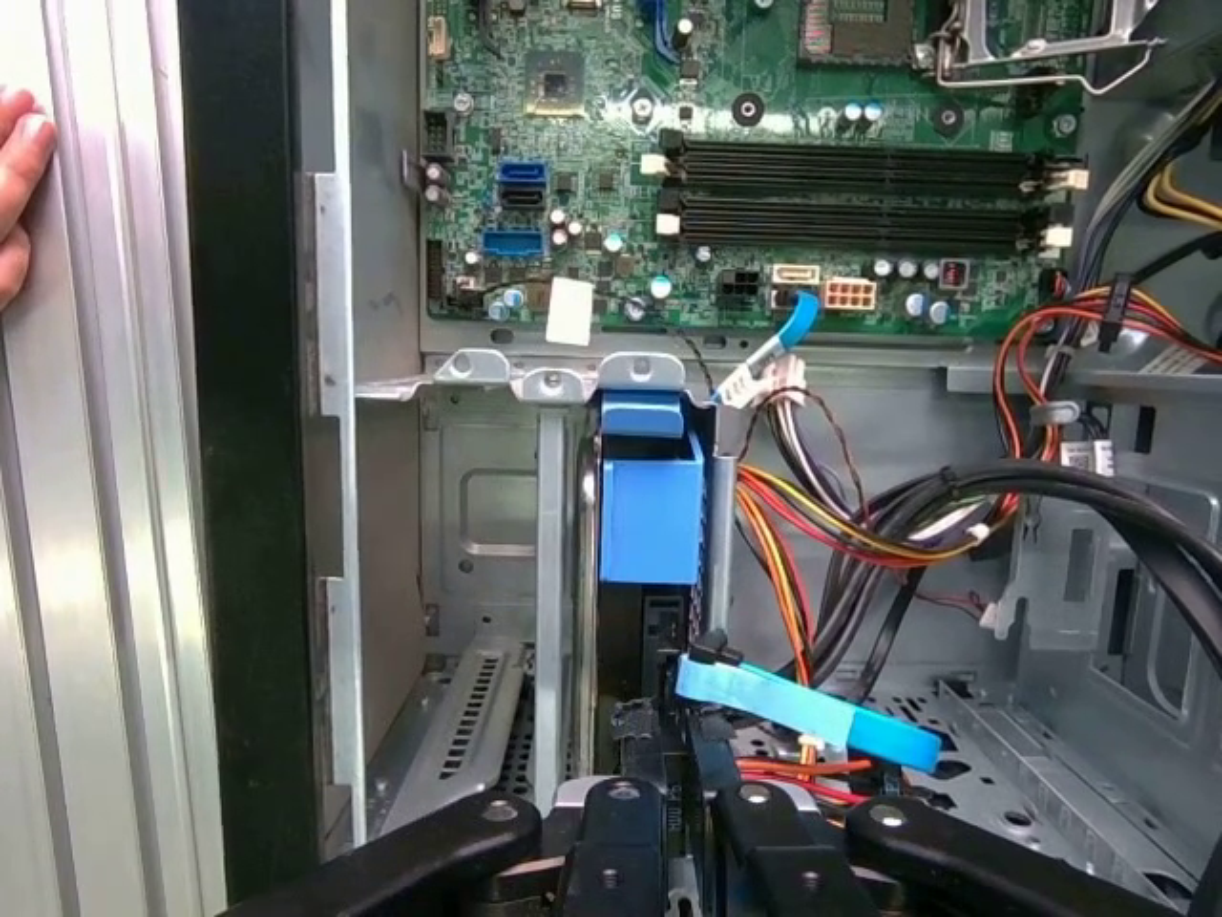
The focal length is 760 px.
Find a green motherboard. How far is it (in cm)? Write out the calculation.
Pixel: (774, 115)
Edge pixels: (420, 156), (1039, 170)
Span in the image = sqrt((1039 - 420)^2 + (170 - 156)^2) = 619 px
Actual span: about 23.1 cm
Distance = focal length * actual span / span in the image = 760 * 23.1 / 619 = 28.4 cm
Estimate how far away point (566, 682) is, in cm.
17.2
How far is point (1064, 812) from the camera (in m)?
0.232
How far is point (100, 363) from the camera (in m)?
0.312
